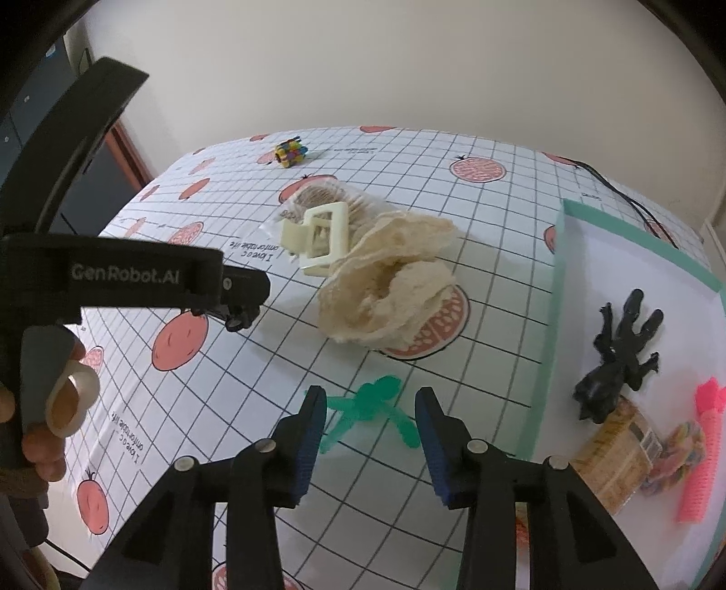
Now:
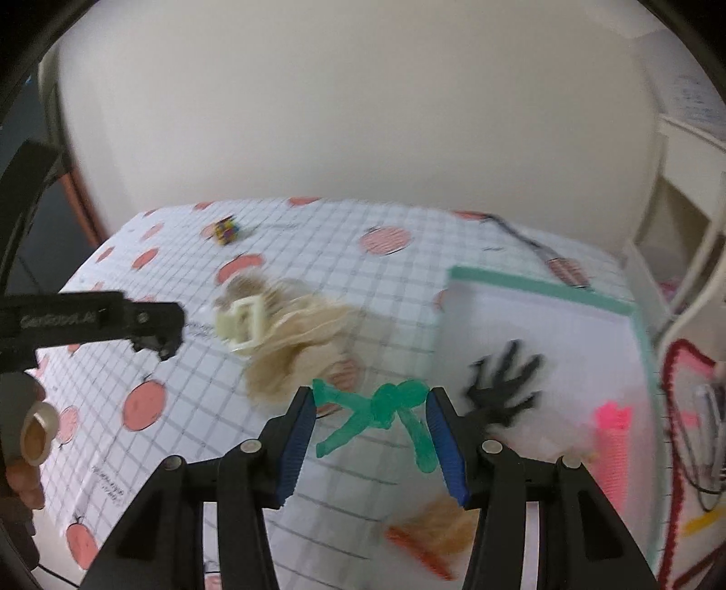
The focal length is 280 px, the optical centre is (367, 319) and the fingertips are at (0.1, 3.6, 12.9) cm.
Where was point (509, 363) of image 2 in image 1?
[637, 314]
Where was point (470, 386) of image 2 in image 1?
[598, 335]
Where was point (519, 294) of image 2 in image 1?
[631, 245]
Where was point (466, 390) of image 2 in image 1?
[599, 338]
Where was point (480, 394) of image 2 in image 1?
[611, 345]
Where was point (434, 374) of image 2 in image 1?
[555, 317]
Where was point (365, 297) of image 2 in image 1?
[463, 222]
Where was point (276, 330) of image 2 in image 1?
[365, 241]
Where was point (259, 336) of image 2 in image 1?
[340, 250]
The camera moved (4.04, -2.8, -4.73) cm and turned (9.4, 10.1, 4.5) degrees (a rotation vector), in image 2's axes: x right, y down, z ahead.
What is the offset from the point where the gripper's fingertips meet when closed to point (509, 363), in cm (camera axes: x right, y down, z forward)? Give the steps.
In image 1: (637, 314)
Lens distortion: too large to triangulate
Estimated depth ~ 19.7 cm
Right of the camera ~ 11.0 cm
Down from the camera ~ 3.4 cm
Offset = (right, down, depth) - fingertips = (11.0, 3.4, 19.7) - (0.1, 3.6, 12.9) = (10.9, -0.2, 6.8) cm
Is that point where the fingertips would close? no
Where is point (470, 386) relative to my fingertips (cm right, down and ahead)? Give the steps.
In image 1: (598, 335)
Lens distortion: too large to triangulate
Estimated depth ~ 18.9 cm
Right of the camera ~ 7.4 cm
Down from the camera ~ 4.9 cm
Offset = (right, down, depth) - fingertips = (7.4, 4.9, 18.9) - (0.1, 3.6, 12.9) = (7.3, 1.3, 6.0) cm
Is that point where the fingertips would close? no
